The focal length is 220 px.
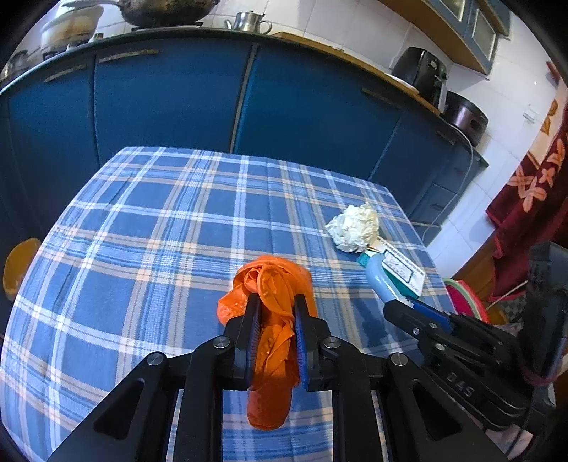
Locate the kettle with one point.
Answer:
(250, 22)

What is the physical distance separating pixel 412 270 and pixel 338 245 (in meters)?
0.104

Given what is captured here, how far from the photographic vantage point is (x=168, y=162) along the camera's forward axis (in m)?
0.298

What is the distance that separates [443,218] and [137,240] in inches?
54.73

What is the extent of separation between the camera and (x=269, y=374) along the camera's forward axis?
0.085 m

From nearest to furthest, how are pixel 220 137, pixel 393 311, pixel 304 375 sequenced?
1. pixel 304 375
2. pixel 393 311
3. pixel 220 137

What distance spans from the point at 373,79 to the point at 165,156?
1.751 ft

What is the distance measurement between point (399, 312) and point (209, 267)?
0.549 ft

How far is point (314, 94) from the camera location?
17.44 inches

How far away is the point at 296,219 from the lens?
27.3 centimetres

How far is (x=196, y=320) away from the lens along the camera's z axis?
0.156 m

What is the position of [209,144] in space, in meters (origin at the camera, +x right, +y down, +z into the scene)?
(-0.172, -0.245, 0.486)

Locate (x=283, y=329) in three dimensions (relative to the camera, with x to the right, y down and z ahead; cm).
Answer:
(0.2, 4.0, 9.8)

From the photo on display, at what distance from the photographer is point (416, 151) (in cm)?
62.9

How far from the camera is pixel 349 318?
19.3 centimetres

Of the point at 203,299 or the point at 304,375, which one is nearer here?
the point at 304,375

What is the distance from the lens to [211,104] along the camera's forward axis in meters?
0.412

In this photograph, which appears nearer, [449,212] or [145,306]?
[145,306]
